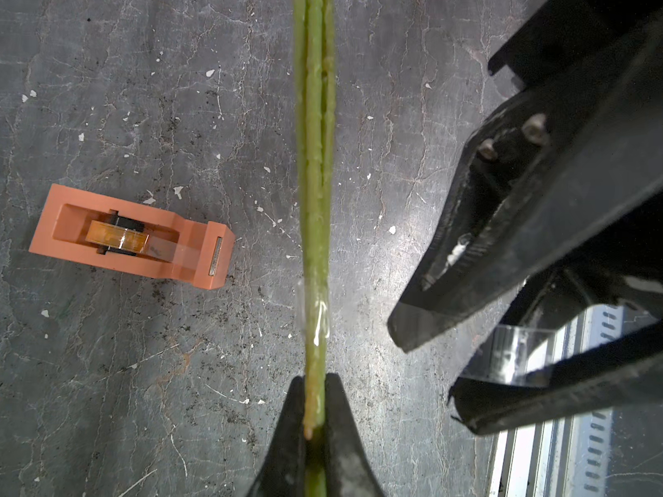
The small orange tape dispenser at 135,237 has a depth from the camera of 18 cm.
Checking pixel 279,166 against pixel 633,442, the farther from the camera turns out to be pixel 633,442.
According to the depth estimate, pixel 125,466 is 21 cm from the camera.
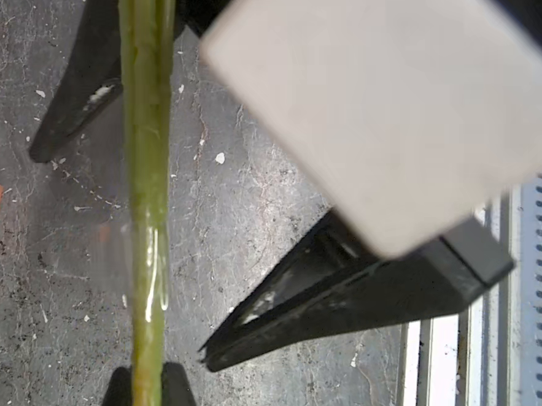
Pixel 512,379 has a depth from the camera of 37 cm.
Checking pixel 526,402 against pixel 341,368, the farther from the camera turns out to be pixel 526,402.
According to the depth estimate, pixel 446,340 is 36 cm from the camera.
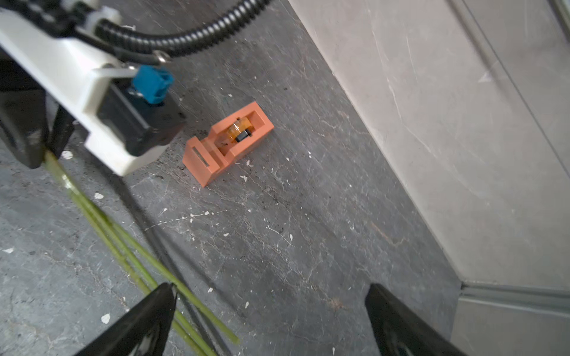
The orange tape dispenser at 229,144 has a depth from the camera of 25 cm.
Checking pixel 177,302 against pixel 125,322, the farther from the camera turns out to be pixel 177,302.
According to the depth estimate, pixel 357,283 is 34 cm from the camera.
